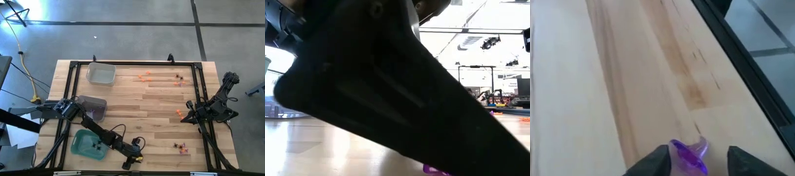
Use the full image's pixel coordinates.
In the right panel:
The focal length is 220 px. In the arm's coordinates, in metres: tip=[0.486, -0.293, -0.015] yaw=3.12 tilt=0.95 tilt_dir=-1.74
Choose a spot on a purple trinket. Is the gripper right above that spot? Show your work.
Purple trinket: at (689, 158)
Where the gripper would land: (698, 159)
Offset right in the image ≈ -0.005 m
Offset up in the image ≈ 0.001 m
Image right, in the arm's axes = (cos(yaw), sin(yaw)) = (cos(3.12), sin(3.12)) = (-1.000, 0.022)
Image up, in the arm's axes = (-sin(yaw), cos(yaw)) = (-0.022, -1.000)
Move = offset right * image right + offset up * image up = -0.005 * (-1.000, 0.022) + 0.001 * (-0.022, -1.000) = (0.005, -0.001) m
New position = tip + move = (0.486, -0.293) + (0.005, -0.001) = (0.491, -0.294) m
Distance to move = sqrt(0.005^2 + (-0.001)^2) = 0.005 m
Lined up (within 0.02 m)? 0.005 < 0.02, so yes
